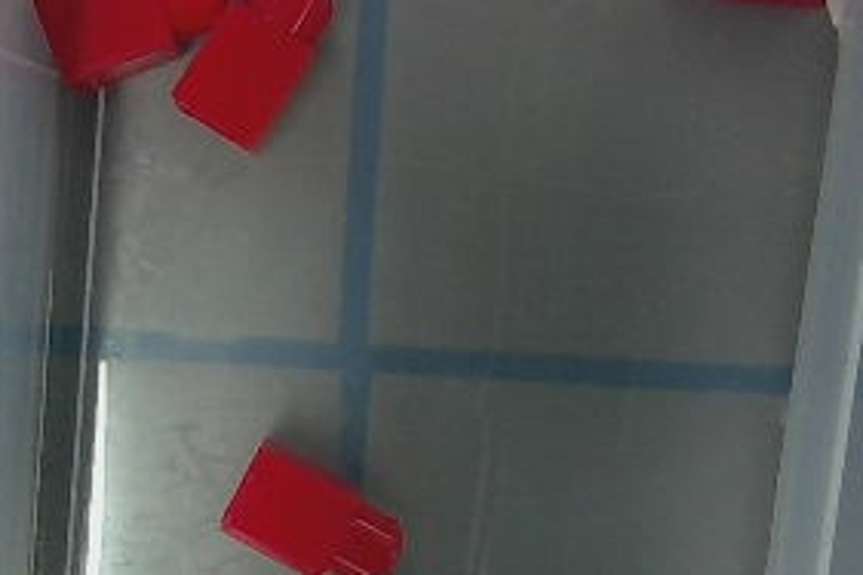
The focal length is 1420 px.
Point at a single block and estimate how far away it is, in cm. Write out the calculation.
Pixel: (311, 521)
Edge pixels: (241, 482), (393, 569)
Apparent span = sqrt((393 - 241)**2 + (569 - 482)**2) = 175 px
Actual span ~ 5.7 cm
Distance = focal length * actual span / apparent span = 1420 * 5.7 / 175 = 46.3 cm
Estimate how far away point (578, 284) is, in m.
0.48
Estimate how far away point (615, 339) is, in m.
0.48
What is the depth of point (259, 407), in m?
0.49
